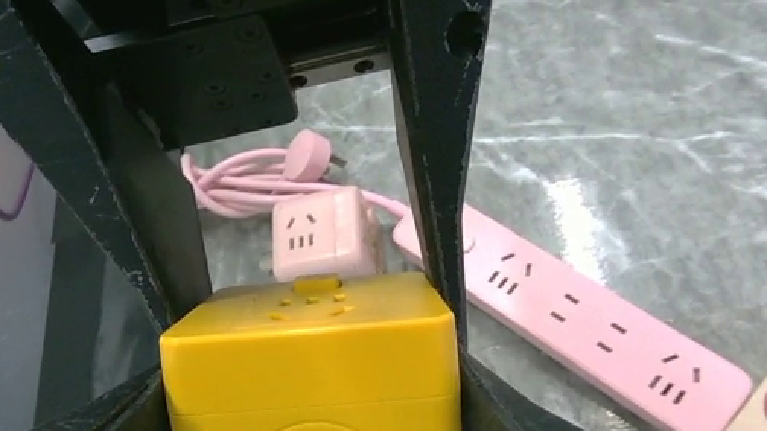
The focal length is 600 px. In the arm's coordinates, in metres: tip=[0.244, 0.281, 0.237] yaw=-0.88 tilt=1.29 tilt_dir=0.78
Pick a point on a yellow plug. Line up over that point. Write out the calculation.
Yellow plug: pixel (311, 387)
Where the gripper would land: (320, 363)
Error right in the picture ≈ 0.011 m
Error up in the picture ≈ -0.014 m
Picture right, in the arm's axes = (cos(yaw), sin(yaw)) = (cos(-0.88), sin(-0.88)) = (0.637, -0.771)
Picture up, in the arm's axes = (-sin(yaw), cos(yaw)) = (0.771, 0.637)
Move = error right × picture right + error up × picture up = 0.011 × (0.637, -0.771) + (-0.014) × (0.771, 0.637) = (-0.004, -0.017) m
Goal = tip + move = (0.244, 0.281) + (-0.004, -0.017) = (0.240, 0.264) m
Length of the move = √((-0.004)² + (-0.017)²) = 0.017 m
Lined up to begin with (within 0.02 m)? 0.017 < 0.02, so yes
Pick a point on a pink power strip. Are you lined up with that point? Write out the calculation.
Pink power strip: pixel (653, 369)
Where the gripper would land: (320, 363)
Error right in the picture ≈ 0.105 m
Error up in the picture ≈ 0.039 m
Picture right, in the arm's axes = (cos(yaw), sin(yaw)) = (cos(-0.88), sin(-0.88)) = (0.637, -0.771)
Picture up, in the arm's axes = (-sin(yaw), cos(yaw)) = (0.771, 0.637)
Move = error right × picture right + error up × picture up = 0.105 × (0.637, -0.771) + 0.039 × (0.771, 0.637) = (0.097, -0.056) m
Goal = tip + move = (0.244, 0.281) + (0.097, -0.056) = (0.341, 0.225) m
Length of the move = √(0.097² + (-0.056)²) = 0.112 m
Lined up (within 0.02 m)? 0.112 ≥ 0.02, so no
